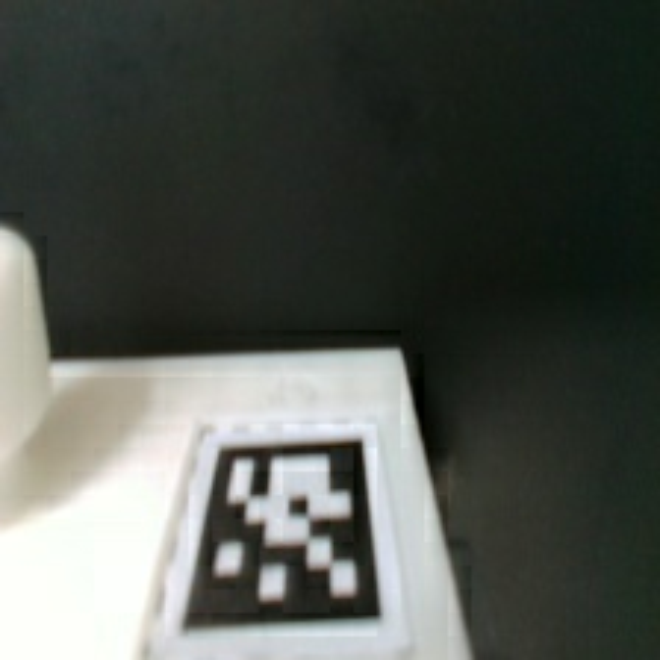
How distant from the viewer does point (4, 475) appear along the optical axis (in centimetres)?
10.1

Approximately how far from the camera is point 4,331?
87 mm

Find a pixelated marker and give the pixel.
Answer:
(287, 531)
